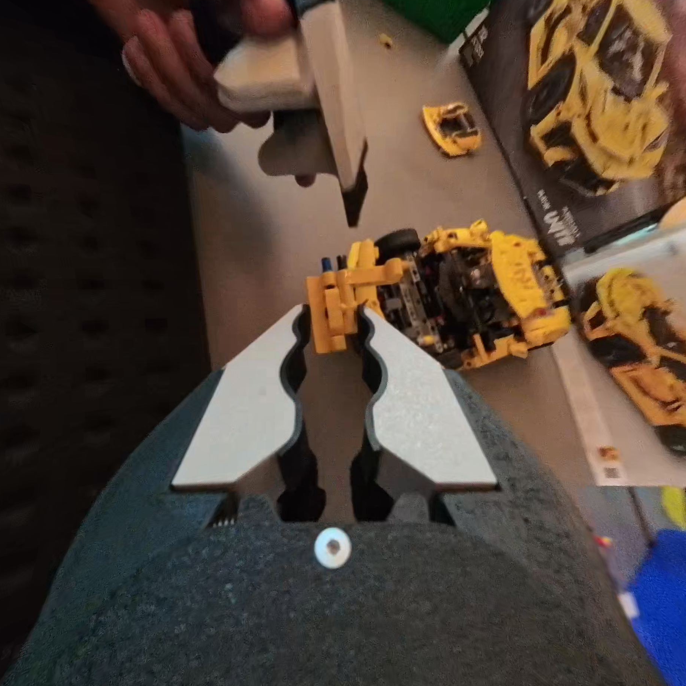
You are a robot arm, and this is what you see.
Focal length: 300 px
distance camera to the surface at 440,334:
24.6 cm.
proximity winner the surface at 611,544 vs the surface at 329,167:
The surface at 329,167.
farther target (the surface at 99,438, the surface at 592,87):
The surface at 592,87.
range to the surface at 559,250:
46.7 cm.
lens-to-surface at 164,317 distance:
15.3 cm.
